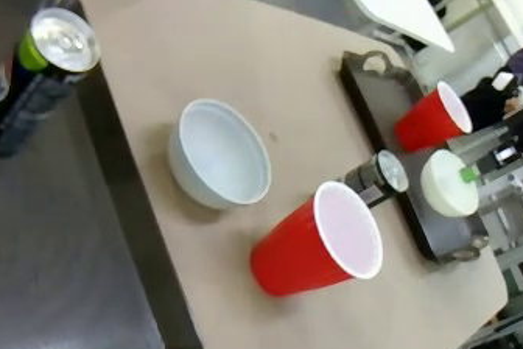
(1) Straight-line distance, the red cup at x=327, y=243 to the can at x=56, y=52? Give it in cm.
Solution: Just about 29.4 centimeters.
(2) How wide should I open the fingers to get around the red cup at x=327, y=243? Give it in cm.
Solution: I'd estimate 7.9 centimeters.
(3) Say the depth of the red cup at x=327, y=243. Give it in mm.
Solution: Estimated at 518 millimeters.
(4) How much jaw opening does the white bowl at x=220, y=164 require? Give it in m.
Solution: It's about 0.109 meters across.
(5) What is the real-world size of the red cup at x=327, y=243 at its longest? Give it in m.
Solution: Approximately 0.125 meters.
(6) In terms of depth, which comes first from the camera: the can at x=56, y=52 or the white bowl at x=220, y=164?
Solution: the can
